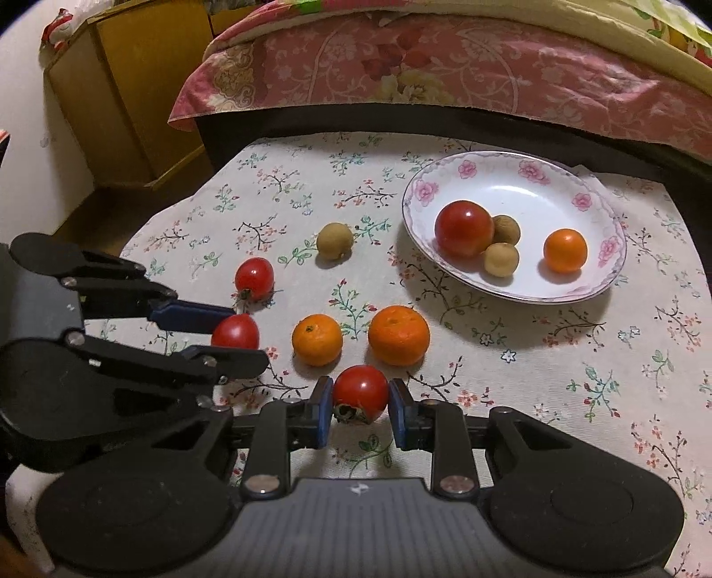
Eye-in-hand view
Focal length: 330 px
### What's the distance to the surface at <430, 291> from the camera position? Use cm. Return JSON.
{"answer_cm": 23.3}

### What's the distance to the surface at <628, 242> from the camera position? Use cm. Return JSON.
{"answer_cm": 22.8}

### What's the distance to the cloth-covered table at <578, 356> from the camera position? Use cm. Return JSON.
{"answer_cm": 18.2}

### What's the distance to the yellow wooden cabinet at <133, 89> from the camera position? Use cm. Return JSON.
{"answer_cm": 53.2}

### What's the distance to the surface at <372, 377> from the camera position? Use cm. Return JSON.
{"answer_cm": 13.7}

